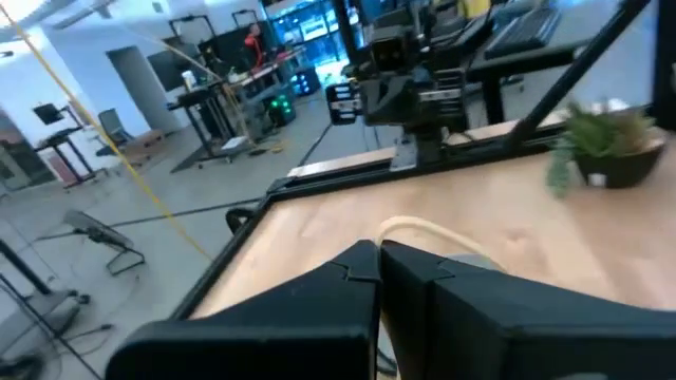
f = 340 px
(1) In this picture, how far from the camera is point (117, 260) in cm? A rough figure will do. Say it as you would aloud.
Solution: two hundred ninety centimetres
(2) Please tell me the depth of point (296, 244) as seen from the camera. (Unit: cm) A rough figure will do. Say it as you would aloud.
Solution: fifty-nine centimetres
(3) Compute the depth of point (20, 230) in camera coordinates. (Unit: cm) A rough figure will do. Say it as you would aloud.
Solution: four hundred fourteen centimetres
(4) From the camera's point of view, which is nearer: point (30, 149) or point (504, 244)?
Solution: point (504, 244)
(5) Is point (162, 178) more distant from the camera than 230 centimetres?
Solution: yep
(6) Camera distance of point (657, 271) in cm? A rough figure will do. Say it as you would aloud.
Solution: thirty-three centimetres
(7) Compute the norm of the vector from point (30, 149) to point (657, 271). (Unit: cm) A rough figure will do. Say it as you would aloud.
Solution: six hundred fifty-two centimetres
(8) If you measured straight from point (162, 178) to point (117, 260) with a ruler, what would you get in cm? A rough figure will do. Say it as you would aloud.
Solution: two hundred eight centimetres
